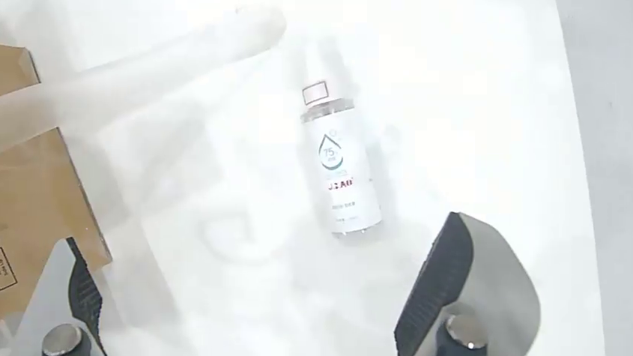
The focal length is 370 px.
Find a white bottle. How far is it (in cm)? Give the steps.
Position in the image: (331, 121)
Endpoints: (311, 48), (360, 231)
Span in pixels = √((360 − 311)² + (231 − 48)²) = 189 px
Physical span ≈ 13.5 cm
Distance = focal length × physical span ÷ span in pixels = 370 × 13.5 ÷ 189 = 26.4 cm
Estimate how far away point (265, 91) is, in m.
0.297
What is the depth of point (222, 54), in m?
0.296
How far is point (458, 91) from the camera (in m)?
0.249
